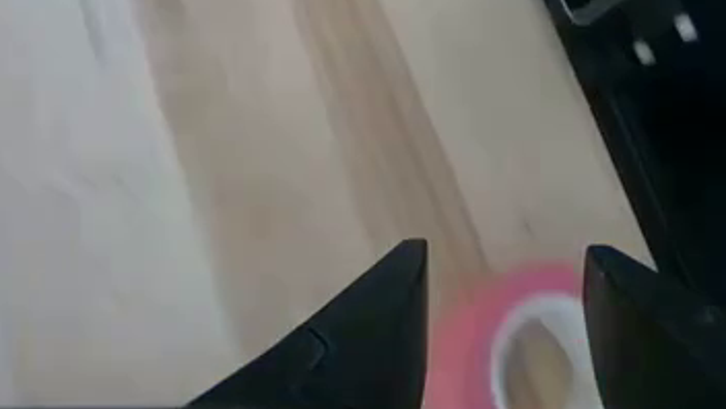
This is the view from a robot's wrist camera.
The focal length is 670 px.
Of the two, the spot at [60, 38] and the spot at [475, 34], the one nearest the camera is the spot at [60, 38].
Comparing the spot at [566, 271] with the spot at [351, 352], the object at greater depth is the spot at [566, 271].
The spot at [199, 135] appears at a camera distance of 16.7 centimetres.
